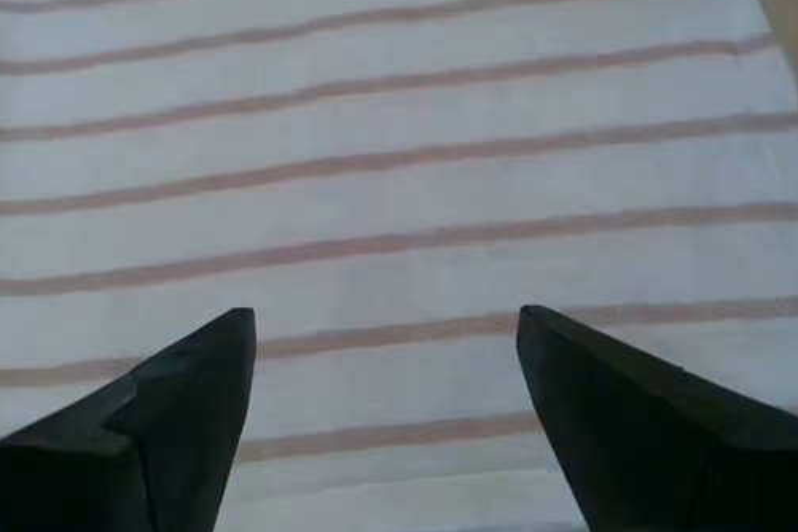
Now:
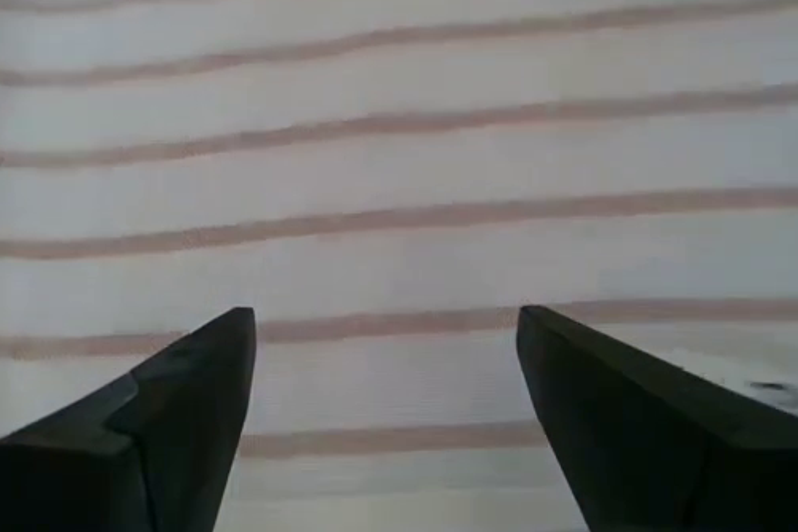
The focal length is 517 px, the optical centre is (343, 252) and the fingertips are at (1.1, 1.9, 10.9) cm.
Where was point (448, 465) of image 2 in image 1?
[429, 459]
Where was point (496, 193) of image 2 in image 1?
[442, 222]
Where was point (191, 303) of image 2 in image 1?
[172, 329]
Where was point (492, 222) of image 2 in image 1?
[442, 246]
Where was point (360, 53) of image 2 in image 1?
[314, 103]
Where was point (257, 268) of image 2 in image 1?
[234, 295]
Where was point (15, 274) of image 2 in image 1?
[6, 311]
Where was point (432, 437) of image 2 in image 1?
[406, 435]
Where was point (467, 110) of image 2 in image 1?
[412, 151]
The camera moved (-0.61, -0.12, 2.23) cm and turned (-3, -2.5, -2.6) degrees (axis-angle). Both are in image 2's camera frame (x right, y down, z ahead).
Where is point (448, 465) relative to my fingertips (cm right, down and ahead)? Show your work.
In image 1: (429, 459)
Lens distortion: small
Without the rotation = (429, 459) rotated by (3, 2.5, 2.6) degrees = (442, 434)
Disparity in y = 434 − 465 = -31 px
Pixels from centre = 434 − 252 = 182 px
Depth = (focal length × move down − pixels from centre × move ahead) ÷ disparity = (517 × (-0.12) − 182 × 2.23) ÷ (-31) = (-62.04 − 405.86) ÷ (-31) = -467.9 ÷ (-31) = 15.1 cm
Right of the camera = (x − centre x) × depth ÷ focal length = (448 − 343) × 15.1 ÷ 517 = 3.1 cm
Down from the camera = (y − centre y) × depth ÷ focal length = (465 − 252) × 15.1 ÷ 517 = 6.2 cm
From the fingertips = (right, down, depth) − fingertips = (3.1, 6.2, 15.1) − (1.1, 1.9, 10.9) = (2.0, 4.3, 4.2) cm
Between the fingers? no
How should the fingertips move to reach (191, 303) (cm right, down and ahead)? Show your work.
In image 1: (172, 329)
Lens distortion: small
Without the rotation = (172, 329) rotated by (3, 2.5, 2.6) degrees = (195, 294)
Disparity in y = 294 − 303 = -9 px, too small to triangulate
Estimated depth ≈ 16.2 cm
Right of the camera = (x − centre x) × depth ÷ focal length = (191 − 343) × 16.2 ÷ 517 = -4.8 cm
Down from the camera = (y − centre y) × depth ÷ focal length = (303 − 252) × 16.2 ÷ 517 = 1.6 cm
From the fingertips = (right, down, depth) − fingertips = (-4.8, 1.6, 16.2) − (1.1, 1.9, 10.9) = (-5.9, -0.3, 5.3) cm
Between the fingers? no
